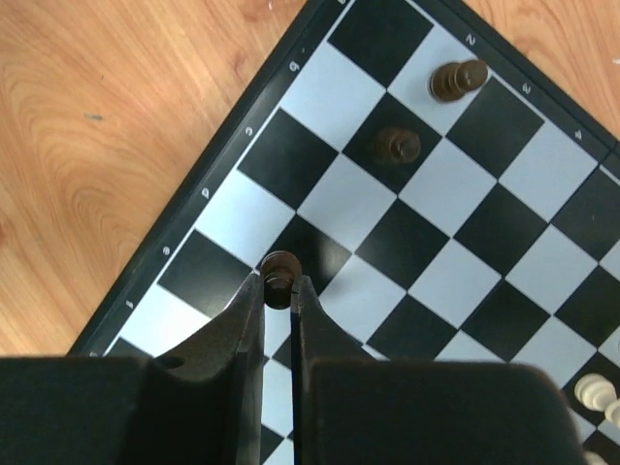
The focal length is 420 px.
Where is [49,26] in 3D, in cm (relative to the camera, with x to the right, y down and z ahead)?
(-11.2, -8.8, 17.4)

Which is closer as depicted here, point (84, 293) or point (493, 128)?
point (493, 128)

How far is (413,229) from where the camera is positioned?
0.186 meters

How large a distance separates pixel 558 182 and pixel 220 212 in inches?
5.86

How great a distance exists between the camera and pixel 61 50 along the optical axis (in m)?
0.176

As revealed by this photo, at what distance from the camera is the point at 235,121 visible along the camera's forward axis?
0.563 feet

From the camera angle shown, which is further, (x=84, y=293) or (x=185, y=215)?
(x=84, y=293)

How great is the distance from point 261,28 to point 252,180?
6.6cm

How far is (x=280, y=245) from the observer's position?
184mm

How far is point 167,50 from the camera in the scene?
0.179 meters

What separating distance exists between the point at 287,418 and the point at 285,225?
0.318 feet

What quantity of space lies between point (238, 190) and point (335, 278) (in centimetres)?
5.8

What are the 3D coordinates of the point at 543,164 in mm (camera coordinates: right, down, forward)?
(102, -30, 184)

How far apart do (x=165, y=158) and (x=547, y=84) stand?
6.66 inches

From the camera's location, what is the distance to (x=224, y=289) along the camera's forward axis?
7.37 inches

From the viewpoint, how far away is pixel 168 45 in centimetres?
17.8

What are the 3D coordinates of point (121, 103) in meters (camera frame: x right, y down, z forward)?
(-0.084, -0.058, 0.183)

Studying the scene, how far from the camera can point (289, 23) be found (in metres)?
0.179

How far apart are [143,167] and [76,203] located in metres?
0.036

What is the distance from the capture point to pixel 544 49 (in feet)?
0.618

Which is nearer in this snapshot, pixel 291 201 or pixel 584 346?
pixel 291 201
